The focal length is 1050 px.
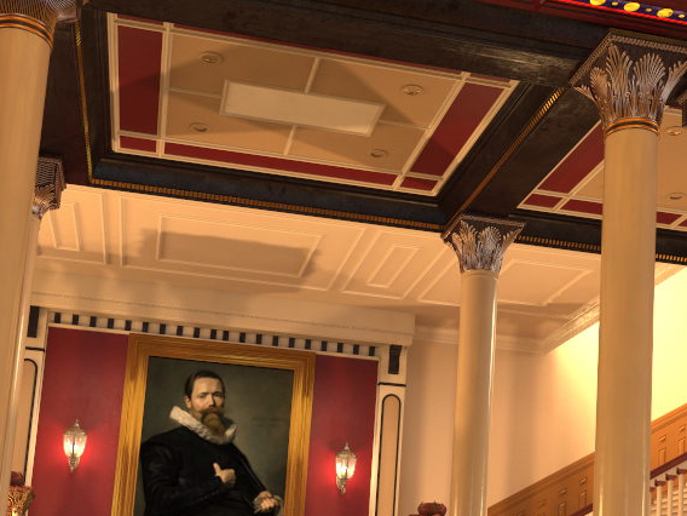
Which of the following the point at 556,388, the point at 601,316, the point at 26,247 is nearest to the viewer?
the point at 26,247

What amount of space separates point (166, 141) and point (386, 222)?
7.44ft

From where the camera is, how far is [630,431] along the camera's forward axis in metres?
6.50

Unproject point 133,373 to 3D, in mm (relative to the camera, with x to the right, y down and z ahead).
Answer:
(-2773, 1533, 14053)

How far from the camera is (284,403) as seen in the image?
47.1ft

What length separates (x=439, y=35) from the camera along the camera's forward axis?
741 centimetres

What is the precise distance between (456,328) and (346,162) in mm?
5857

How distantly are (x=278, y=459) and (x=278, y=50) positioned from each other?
7.21 meters

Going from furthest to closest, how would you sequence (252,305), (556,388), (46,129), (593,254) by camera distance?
(556,388) > (252,305) > (593,254) > (46,129)

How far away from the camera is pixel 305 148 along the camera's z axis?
983 centimetres

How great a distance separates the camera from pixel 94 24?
8037 millimetres

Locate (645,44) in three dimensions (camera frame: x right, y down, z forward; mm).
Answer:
(1952, -1362, 7211)

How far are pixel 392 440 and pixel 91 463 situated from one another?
406cm

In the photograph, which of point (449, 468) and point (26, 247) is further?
point (449, 468)

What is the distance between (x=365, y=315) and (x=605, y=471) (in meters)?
8.26

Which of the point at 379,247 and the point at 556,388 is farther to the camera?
the point at 556,388

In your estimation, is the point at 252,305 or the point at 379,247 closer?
the point at 379,247

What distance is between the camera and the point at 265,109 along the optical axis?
30.1 feet

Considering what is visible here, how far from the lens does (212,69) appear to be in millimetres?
8644

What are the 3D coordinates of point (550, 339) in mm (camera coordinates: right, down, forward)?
(3063, 1188, 15443)

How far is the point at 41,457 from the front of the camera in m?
13.5

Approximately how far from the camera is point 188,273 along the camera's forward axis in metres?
13.7

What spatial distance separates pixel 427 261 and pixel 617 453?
6424 millimetres
